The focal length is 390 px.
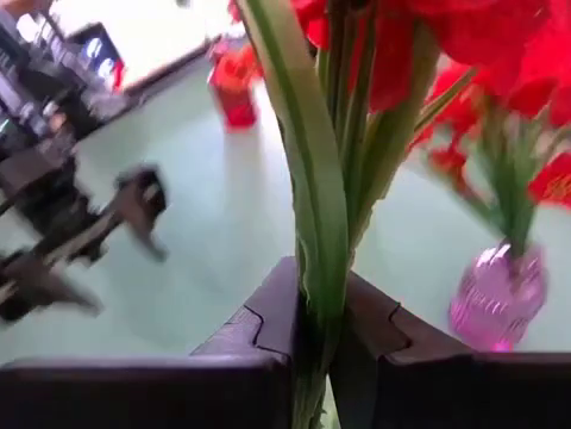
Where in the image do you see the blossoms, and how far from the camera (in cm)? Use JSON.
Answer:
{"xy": [459, 35], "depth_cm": 7.6}

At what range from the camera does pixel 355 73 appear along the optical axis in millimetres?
77

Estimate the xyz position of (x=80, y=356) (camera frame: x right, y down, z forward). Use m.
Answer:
(-0.233, 0.161, 0.433)

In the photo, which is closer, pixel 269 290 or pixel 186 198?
pixel 269 290

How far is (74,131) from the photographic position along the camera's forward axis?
673mm

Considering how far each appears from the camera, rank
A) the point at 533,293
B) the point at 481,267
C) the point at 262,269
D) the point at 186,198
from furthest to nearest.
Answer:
the point at 186,198
the point at 262,269
the point at 481,267
the point at 533,293

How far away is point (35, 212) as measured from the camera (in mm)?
346

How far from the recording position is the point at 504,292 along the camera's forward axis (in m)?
0.294

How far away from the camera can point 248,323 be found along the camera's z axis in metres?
0.068

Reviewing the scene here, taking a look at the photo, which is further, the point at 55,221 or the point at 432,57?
the point at 55,221

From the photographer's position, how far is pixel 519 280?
0.286 meters

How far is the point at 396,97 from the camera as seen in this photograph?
79mm

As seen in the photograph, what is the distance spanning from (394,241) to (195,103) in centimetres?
45.1

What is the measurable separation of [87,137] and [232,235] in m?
0.390

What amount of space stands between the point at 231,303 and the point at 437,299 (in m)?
0.221

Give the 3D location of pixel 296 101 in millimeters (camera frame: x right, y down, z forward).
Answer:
(2, -19, 66)

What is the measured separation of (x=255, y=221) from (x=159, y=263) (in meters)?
0.134

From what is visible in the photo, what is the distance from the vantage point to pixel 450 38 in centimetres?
7.6

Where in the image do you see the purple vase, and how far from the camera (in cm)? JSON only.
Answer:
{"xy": [495, 297], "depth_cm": 30.2}
